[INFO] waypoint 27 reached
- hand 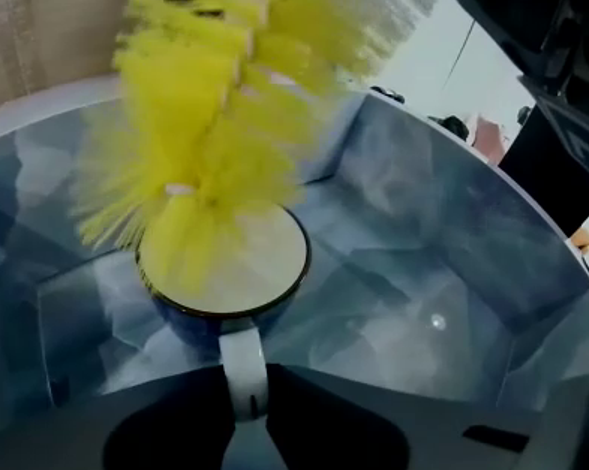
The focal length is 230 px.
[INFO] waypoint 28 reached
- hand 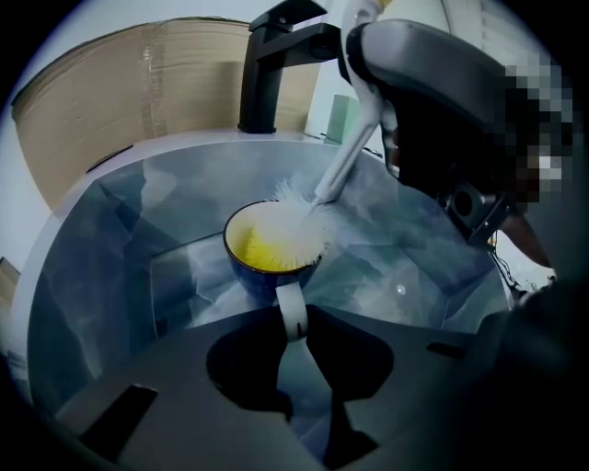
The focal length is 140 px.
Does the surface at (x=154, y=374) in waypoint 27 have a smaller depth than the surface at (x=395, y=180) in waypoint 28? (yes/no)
yes
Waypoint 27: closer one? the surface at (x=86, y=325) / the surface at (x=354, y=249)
surface at (x=86, y=325)
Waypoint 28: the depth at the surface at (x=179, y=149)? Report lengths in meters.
0.099
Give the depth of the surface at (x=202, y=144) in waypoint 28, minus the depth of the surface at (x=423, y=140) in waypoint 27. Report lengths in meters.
-0.141
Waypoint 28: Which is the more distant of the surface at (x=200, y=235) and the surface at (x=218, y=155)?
surface at (x=200, y=235)
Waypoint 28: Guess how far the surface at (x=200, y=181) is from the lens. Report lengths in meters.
0.134
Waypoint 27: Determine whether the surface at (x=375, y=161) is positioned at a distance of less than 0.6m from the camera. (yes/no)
yes
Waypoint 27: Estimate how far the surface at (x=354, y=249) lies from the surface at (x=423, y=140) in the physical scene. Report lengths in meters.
0.155
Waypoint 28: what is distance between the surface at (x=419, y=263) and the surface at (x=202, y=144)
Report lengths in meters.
0.390
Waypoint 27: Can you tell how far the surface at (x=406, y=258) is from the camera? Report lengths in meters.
0.262
